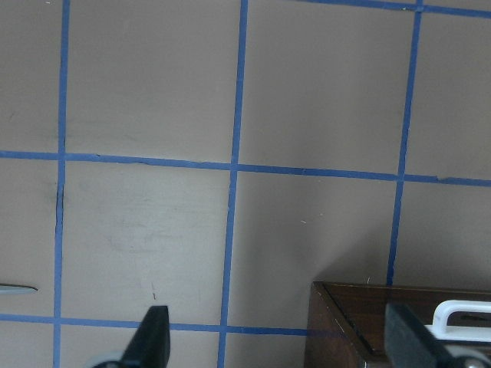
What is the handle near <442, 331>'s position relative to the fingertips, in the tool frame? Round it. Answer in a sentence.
You'd move 18 centimeters right, 11 centimeters down and 19 centimeters forward.
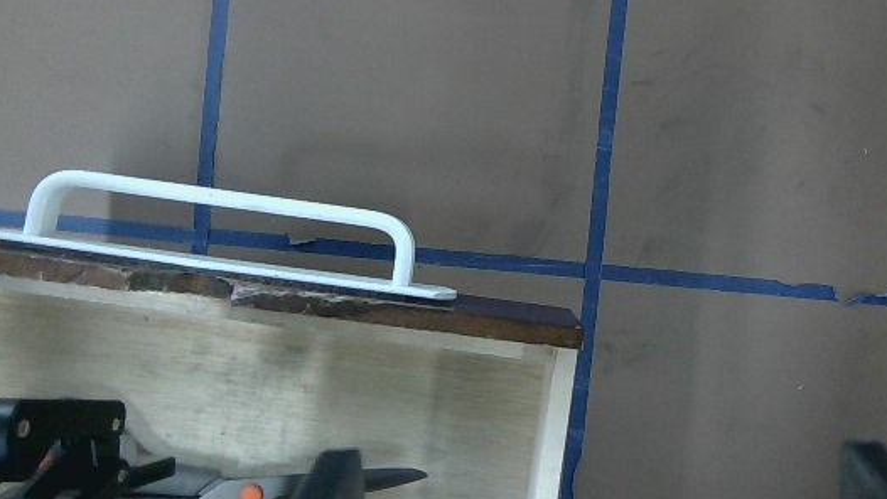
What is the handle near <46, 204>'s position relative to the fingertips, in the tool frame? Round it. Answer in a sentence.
You'd move 22 centimeters left, 3 centimeters up and 18 centimeters forward.
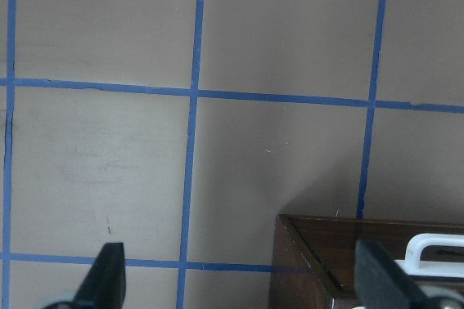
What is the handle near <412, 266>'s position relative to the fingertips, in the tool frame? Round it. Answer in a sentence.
You'd move 18 centimeters right, 11 centimeters down and 19 centimeters forward.
